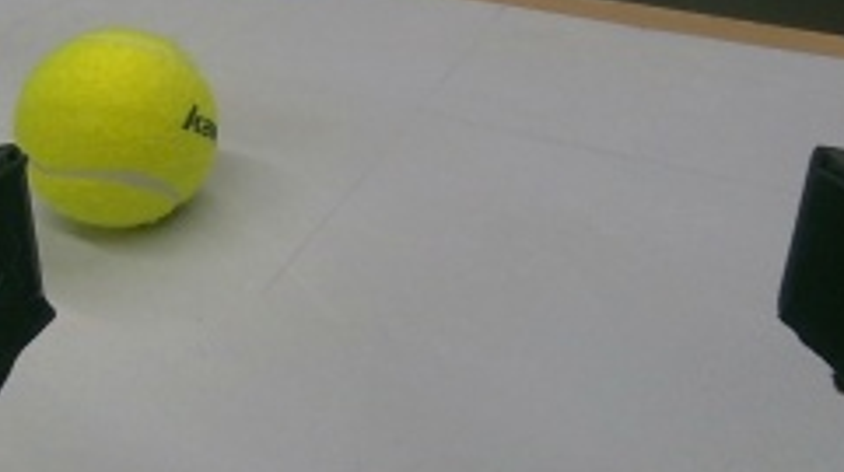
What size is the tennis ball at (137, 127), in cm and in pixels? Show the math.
Real span ~ 6.1 cm
Edge pixels: (15, 127), (215, 127)
Span in the image = 215 - 15 = 200 px
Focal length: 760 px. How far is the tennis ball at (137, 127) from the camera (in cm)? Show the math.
Depth = focal length * real span / span in the image = 760 * 6.1 / 200 = 23.2 cm
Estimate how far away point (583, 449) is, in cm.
18.7
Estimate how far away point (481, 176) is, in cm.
29.2
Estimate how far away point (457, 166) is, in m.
0.30
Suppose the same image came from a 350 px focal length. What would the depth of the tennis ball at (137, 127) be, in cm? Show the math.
Depth = focal length * real span / span in the image = 350 * 6.1 / 200 = 10.7 cm
